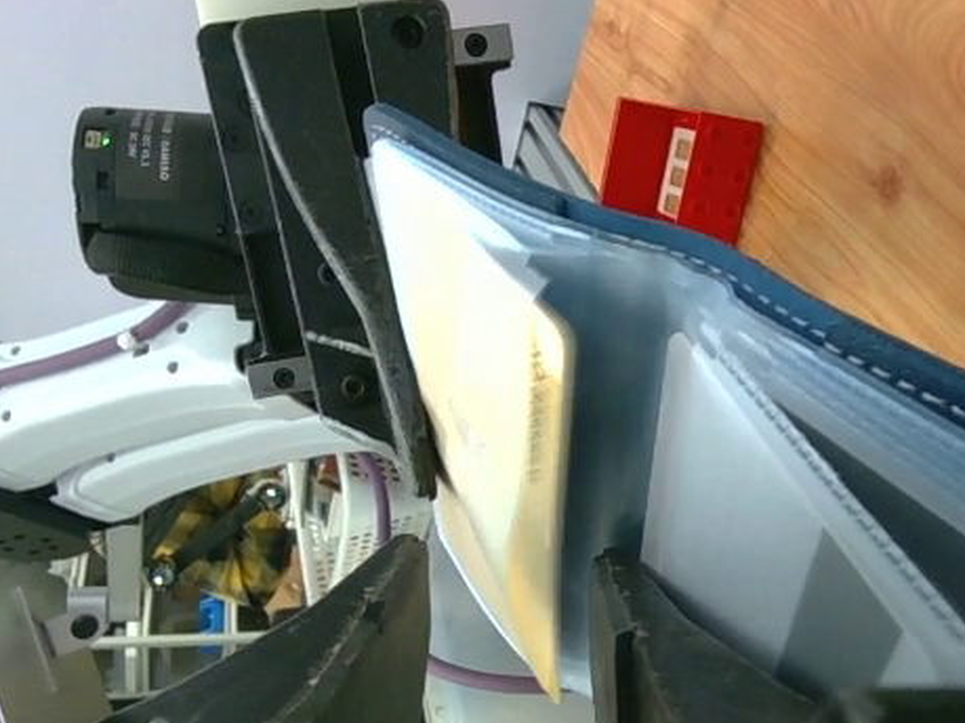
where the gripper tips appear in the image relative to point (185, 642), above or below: Above.
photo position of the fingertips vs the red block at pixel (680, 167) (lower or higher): Lower.
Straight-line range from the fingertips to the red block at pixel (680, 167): 0.311 meters.
